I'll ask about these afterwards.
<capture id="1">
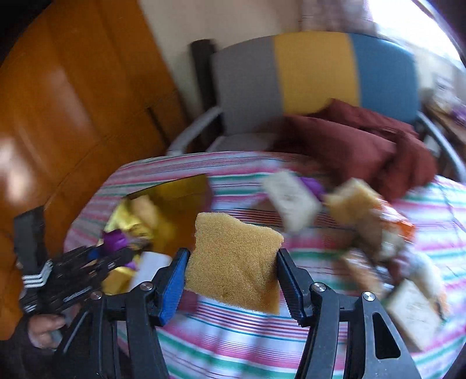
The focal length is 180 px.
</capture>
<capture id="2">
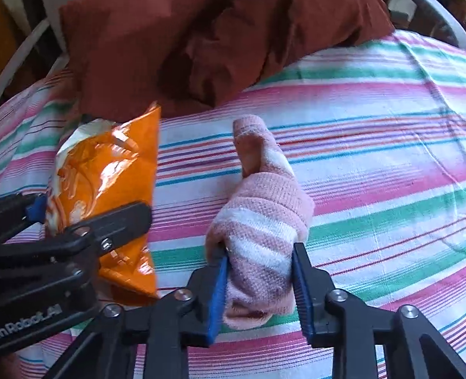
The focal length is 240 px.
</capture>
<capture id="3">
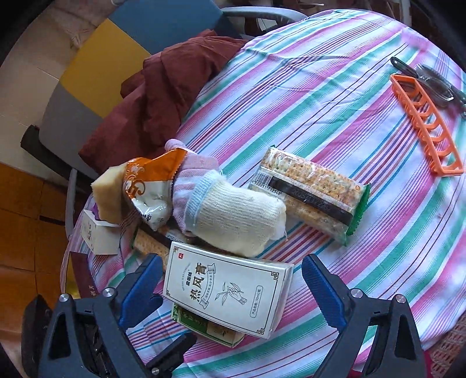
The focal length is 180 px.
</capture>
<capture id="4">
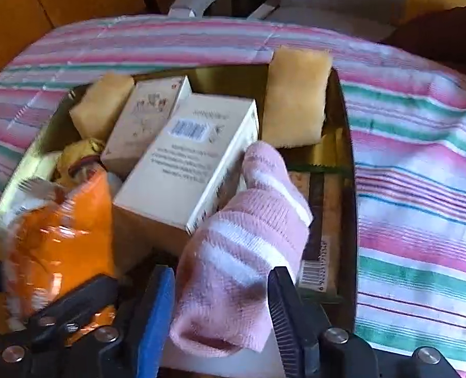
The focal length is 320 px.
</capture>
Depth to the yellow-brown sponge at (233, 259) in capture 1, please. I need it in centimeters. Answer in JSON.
{"answer_cm": 10.7}

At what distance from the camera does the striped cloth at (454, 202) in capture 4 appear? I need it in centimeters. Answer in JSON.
{"answer_cm": 21.1}

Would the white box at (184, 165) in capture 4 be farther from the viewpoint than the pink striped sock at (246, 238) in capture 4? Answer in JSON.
{"answer": true}

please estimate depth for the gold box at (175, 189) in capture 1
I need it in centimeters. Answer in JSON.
{"answer_cm": 42.4}

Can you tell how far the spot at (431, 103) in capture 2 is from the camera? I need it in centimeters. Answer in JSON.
{"answer_cm": 15.1}

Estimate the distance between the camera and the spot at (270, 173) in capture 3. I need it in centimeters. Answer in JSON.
{"answer_cm": 15.1}

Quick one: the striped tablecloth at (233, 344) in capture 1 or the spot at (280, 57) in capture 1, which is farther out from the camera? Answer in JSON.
{"answer": "spot at (280, 57) in capture 1"}

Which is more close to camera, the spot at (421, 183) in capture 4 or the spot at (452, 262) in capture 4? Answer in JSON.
{"answer": "spot at (452, 262) in capture 4"}

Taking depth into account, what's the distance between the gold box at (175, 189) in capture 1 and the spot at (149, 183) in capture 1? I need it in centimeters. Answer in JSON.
{"answer_cm": 18.5}

